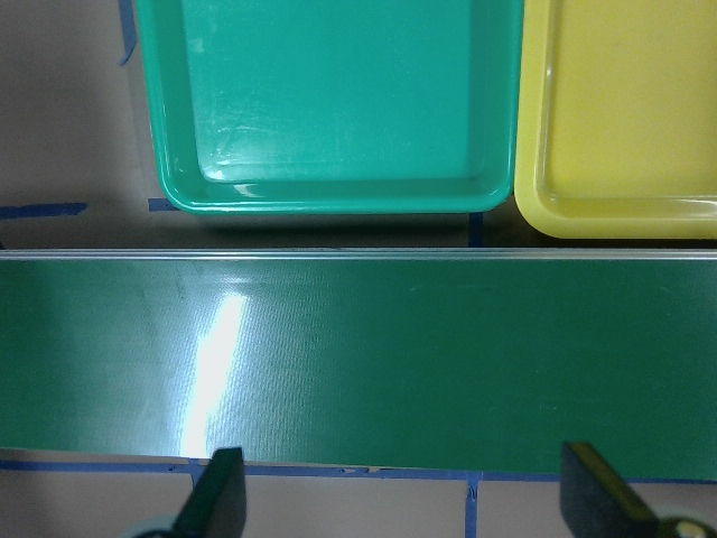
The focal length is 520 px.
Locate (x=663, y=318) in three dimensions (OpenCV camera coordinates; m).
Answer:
(0.184, 0.030, 0.316)

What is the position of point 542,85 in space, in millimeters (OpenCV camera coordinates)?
(114, -115, 325)

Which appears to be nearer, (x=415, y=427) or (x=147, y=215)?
(x=415, y=427)

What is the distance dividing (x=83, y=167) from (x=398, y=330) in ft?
0.895

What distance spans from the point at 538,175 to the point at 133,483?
43.9 centimetres

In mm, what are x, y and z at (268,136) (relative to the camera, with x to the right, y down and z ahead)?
(-67, -96, 377)

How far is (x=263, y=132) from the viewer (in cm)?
37.7

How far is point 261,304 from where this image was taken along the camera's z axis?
13.43 inches

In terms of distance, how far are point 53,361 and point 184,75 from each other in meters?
0.223

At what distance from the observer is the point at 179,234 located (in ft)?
1.335

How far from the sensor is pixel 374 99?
1.189ft

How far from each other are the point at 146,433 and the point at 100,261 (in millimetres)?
128

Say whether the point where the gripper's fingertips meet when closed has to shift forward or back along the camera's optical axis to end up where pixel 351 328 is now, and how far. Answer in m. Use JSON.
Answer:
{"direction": "forward", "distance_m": 0.179}

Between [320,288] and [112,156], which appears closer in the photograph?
[320,288]

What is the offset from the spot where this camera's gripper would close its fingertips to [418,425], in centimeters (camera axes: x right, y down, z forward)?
(2.7, 4.8, 19.2)

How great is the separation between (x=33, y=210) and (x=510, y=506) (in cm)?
46.3

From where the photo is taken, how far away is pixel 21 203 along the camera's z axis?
414 millimetres

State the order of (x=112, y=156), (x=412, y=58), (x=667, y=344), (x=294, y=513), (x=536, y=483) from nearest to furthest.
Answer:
(x=667, y=344)
(x=412, y=58)
(x=112, y=156)
(x=536, y=483)
(x=294, y=513)

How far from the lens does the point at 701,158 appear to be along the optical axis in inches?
13.82

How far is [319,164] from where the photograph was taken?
1.242ft

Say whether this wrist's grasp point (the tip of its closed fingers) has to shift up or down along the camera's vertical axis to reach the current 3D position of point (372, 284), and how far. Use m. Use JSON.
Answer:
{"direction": "up", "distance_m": 0.048}

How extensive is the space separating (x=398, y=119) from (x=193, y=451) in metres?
0.278

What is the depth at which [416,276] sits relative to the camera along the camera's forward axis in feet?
1.067

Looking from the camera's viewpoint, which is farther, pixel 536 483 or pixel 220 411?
pixel 536 483

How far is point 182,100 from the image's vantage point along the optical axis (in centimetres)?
37.0

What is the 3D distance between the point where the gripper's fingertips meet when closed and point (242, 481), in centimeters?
4.7

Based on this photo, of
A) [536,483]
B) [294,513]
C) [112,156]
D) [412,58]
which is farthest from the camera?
[294,513]
